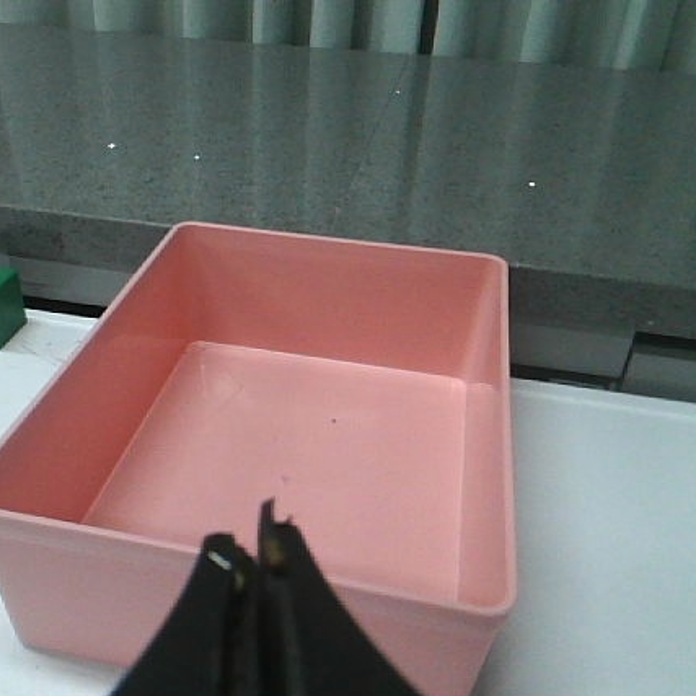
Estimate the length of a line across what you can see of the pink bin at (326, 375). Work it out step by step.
Physical span: about 23.7 cm
Edge pixels: (21, 415), (510, 491)
Span in pixels = sqrt((510 - 21)^2 + (491 - 415)^2) = 495 px
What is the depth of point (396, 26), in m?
1.089
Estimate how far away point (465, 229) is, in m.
0.618
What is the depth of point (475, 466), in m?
0.471
